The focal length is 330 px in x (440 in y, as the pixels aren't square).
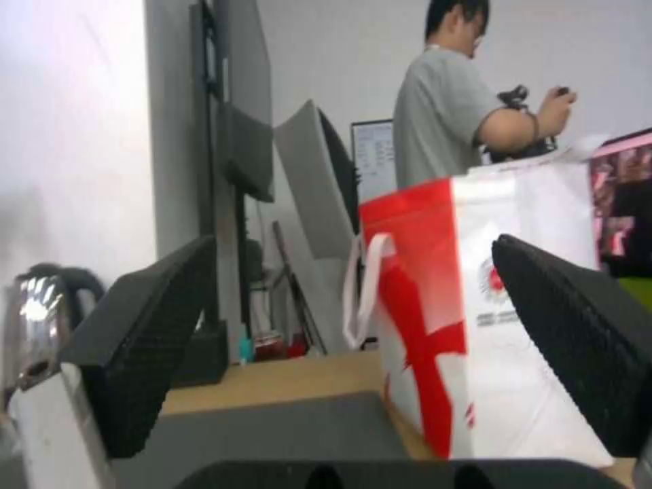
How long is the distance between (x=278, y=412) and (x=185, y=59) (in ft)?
3.040

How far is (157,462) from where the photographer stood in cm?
50.0

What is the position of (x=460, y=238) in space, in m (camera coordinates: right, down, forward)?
(0.156, -0.006, 0.392)

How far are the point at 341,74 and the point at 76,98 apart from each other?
2367 mm

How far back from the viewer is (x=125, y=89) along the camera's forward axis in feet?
2.747

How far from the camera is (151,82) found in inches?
34.06

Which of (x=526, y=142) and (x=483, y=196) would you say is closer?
(x=483, y=196)

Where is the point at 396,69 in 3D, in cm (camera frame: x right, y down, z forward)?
(59.1, -115.8, 288.9)

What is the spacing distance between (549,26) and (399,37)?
1.285 metres

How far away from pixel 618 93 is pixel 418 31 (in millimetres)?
1811

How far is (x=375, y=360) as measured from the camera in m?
0.863

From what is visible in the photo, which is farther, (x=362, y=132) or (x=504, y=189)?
(x=362, y=132)

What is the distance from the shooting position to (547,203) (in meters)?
0.402

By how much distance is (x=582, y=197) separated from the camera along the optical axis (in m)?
0.409

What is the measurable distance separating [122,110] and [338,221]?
1.213 meters

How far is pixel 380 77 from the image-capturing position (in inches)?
113.98

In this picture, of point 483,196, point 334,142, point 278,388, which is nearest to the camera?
point 483,196

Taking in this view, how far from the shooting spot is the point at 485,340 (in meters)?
0.388

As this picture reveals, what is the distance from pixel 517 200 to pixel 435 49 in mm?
878

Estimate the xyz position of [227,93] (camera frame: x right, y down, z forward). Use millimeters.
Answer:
(-245, -276, 795)

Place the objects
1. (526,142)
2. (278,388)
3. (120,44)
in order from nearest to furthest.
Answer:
(278,388) → (120,44) → (526,142)

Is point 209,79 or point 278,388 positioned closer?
point 278,388

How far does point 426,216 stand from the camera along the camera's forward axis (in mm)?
406
